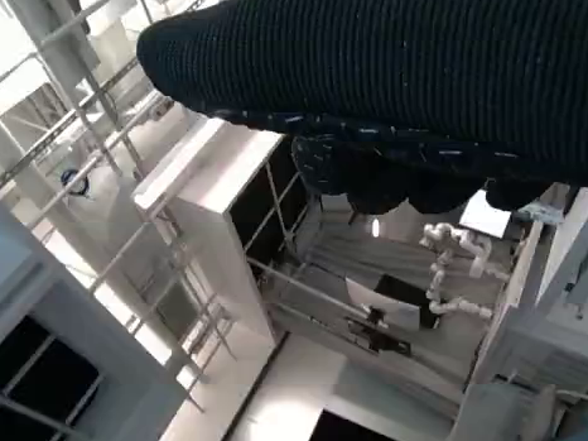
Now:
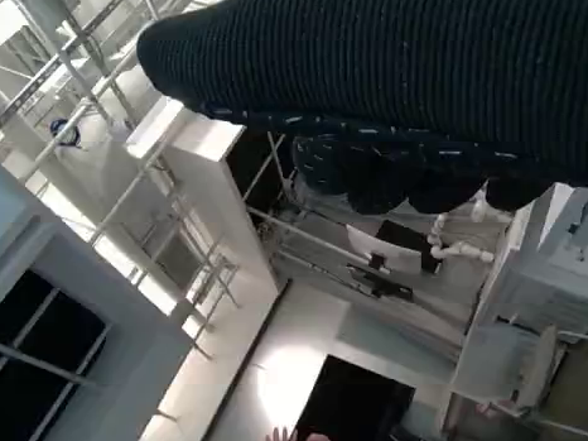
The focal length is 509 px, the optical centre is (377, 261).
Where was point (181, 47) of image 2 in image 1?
on the gripper
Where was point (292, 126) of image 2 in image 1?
on the gripper
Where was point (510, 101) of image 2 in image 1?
on the gripper
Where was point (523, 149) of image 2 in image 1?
on the gripper
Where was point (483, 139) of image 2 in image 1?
on the gripper
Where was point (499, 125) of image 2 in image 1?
on the gripper
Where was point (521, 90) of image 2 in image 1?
on the gripper
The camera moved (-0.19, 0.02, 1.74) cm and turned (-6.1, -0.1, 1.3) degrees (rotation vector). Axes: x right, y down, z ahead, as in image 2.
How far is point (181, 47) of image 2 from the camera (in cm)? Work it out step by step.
Same point in image 1: it moves with the camera, so can't triangulate
Depth by eye ~ 8.7 cm
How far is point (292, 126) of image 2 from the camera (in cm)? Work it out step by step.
Same point in image 1: it moves with the camera, so can't triangulate
Depth by eye ~ 8.8 cm
